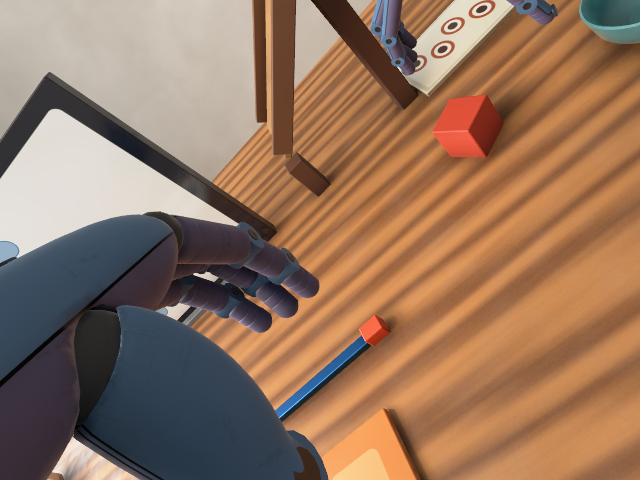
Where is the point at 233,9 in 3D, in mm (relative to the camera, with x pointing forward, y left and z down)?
(2262, 485, -1292)

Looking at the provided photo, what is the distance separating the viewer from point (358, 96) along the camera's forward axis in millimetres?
736

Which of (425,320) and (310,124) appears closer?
(425,320)

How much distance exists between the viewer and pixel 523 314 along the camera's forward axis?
35.3 cm

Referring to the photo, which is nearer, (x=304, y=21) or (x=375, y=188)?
(x=375, y=188)

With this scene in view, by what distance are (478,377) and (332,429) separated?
16.7cm

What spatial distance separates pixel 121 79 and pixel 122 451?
2650 mm

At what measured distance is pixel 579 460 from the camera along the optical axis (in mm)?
280

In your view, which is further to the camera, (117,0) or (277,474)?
(117,0)

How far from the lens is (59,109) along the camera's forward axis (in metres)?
0.496

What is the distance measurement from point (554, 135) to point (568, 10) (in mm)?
194

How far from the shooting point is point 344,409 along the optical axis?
0.429 meters

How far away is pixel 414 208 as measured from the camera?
19.83 inches

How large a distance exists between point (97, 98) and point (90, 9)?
1.487 ft

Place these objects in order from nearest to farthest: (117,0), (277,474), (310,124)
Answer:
(277,474) → (310,124) → (117,0)

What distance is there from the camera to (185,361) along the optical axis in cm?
8.2

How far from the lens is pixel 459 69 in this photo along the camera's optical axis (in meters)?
0.577

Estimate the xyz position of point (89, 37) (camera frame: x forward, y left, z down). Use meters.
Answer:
(2.142, 1.224, -1.075)

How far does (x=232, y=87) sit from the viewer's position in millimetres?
2494

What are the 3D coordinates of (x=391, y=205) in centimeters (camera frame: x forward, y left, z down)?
(53.5, -9.5, -4.6)

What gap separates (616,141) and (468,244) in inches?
6.30

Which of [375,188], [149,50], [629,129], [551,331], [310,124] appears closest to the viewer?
[551,331]

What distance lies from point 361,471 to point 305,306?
225mm
